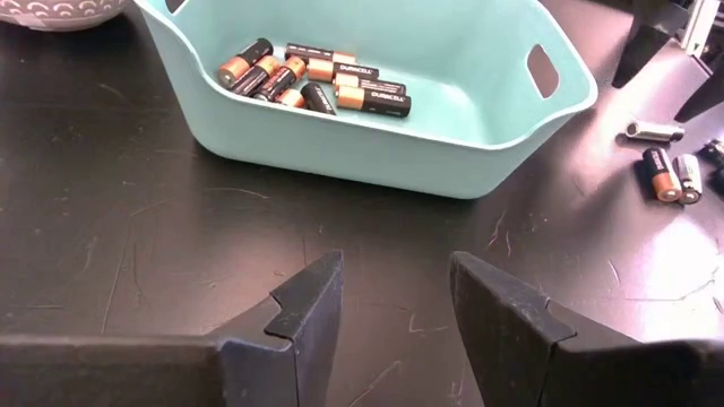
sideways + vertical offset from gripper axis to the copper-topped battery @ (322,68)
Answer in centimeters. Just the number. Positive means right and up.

[-4.2, 6.0]

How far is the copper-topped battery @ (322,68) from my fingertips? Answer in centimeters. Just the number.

20.7

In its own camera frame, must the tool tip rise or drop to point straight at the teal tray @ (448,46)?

up

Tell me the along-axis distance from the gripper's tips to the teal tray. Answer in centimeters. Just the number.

21.1

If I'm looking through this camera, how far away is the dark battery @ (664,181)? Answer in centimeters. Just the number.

26.3

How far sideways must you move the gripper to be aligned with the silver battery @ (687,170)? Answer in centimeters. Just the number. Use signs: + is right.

23.5

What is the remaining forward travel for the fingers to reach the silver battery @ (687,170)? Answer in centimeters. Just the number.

17.5

